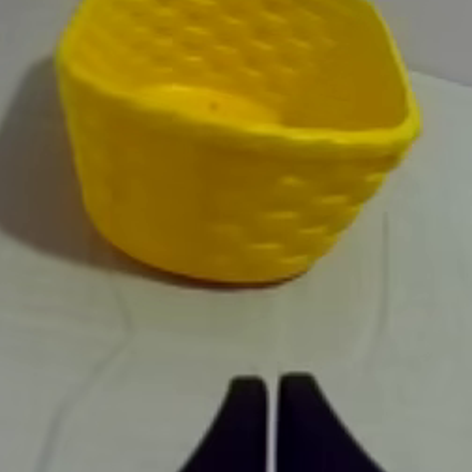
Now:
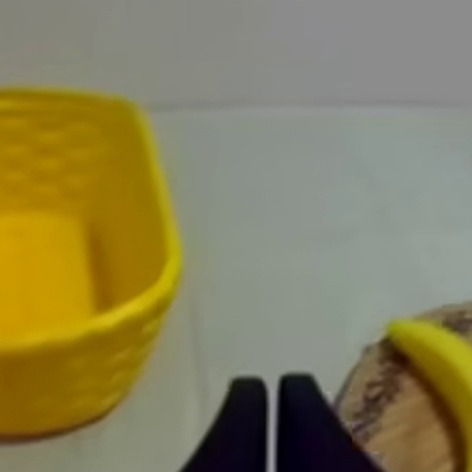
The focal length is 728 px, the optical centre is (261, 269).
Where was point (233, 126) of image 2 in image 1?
[434, 94]
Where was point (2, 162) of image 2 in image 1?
[220, 28]
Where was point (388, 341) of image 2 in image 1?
out of view
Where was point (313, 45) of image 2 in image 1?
out of view
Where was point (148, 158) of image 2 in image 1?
[388, 40]
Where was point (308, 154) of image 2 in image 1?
out of view
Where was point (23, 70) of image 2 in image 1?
out of view
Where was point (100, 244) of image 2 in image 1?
hidden
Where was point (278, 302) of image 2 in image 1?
[466, 246]
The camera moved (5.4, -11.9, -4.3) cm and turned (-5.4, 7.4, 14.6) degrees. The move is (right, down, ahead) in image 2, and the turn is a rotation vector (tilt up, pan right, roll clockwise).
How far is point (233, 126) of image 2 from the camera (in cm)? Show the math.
Same point in image 1: (434, 94)
Lens distortion: too large to triangulate
Estimated depth ≈ 72.4 cm
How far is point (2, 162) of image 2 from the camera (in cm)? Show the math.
Same point in image 1: (220, 28)
Lens distortion: too large to triangulate
Estimated depth ≈ 52.4 cm
